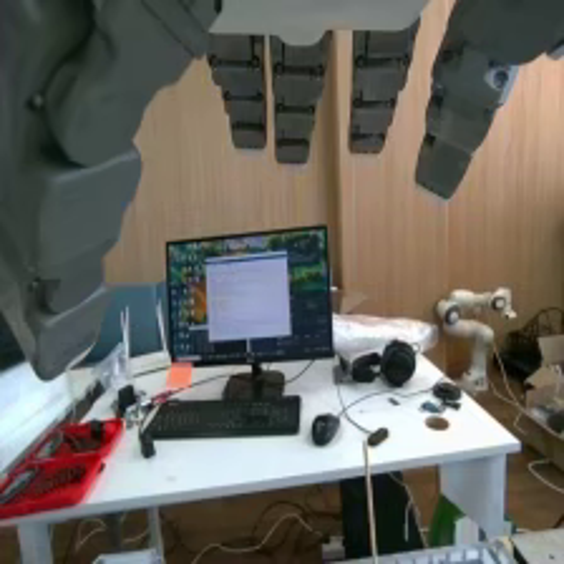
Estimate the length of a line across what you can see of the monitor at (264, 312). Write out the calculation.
Physical size ≈ 53.7 cm
Endpoints: (171, 317), (332, 309)
Apparent size = sqrt((332 - 171)^2 + (317 - 309)^2) = 161 px
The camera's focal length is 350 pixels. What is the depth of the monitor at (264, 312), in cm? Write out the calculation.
Depth = focal length * physical size / apparent size = 350 * 53.7 / 161 = 116.7 cm
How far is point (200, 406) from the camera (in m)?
1.06
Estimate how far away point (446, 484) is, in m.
0.87
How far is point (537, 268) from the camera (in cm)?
286.8
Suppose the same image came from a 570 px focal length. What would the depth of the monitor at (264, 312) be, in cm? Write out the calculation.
Depth = focal length * physical size / apparent size = 570 * 53.7 / 161 = 190.1 cm
